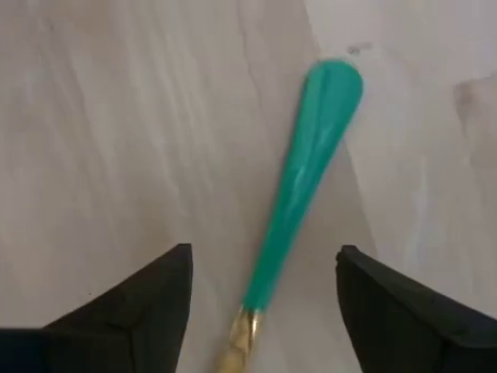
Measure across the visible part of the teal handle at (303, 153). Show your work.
Real span ≈ 8.2 cm
Edges: (257, 259), (344, 63)
Span in pixels = √((344 − 257)² + (259 − 63)²) = 214 px
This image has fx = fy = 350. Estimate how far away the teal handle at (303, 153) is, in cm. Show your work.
Depth = focal length × real span ÷ span in pixels = 350 × 8.2 ÷ 214 = 13.4 cm
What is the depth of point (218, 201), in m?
0.135
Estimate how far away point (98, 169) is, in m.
0.134
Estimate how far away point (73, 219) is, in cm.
13.4
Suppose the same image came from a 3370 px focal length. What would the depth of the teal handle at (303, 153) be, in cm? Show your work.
Depth = focal length × real span ÷ span in pixels = 3370 × 8.2 ÷ 214 = 129.1 cm
